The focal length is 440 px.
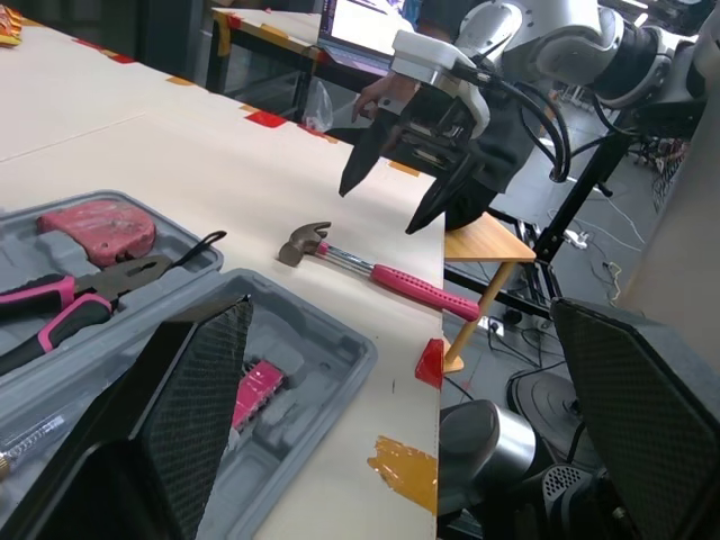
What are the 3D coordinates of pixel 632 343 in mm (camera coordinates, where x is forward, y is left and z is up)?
(74, -46, -12)

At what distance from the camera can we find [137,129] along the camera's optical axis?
1.574 feet

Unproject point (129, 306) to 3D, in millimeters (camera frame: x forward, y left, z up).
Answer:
(256, 137, -20)

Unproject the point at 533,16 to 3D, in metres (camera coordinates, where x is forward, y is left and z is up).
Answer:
(0.319, -0.124, 0.187)

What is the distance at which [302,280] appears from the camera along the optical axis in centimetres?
35.8

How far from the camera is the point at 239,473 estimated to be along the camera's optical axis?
202mm

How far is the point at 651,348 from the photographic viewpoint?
71 mm

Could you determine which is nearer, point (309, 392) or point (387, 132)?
point (309, 392)

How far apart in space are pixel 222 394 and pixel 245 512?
0.131 meters

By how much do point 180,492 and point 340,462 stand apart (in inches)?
7.21

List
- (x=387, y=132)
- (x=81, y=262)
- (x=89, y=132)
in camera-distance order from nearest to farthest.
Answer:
(x=81, y=262)
(x=387, y=132)
(x=89, y=132)

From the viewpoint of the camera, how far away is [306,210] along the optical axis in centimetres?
45.2

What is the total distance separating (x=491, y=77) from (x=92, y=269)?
290mm

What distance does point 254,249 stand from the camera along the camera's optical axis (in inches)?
14.61

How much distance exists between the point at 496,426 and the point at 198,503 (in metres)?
0.360

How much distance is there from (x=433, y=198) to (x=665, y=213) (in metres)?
0.155

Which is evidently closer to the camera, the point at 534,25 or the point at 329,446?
the point at 329,446

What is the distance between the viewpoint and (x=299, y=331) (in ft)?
0.977

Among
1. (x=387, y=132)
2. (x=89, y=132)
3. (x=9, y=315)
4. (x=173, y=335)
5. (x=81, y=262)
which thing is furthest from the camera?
(x=89, y=132)

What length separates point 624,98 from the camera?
349 millimetres

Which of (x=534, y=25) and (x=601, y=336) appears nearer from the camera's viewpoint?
(x=601, y=336)

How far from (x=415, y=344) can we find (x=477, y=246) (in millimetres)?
685

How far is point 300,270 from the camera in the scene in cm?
36.9
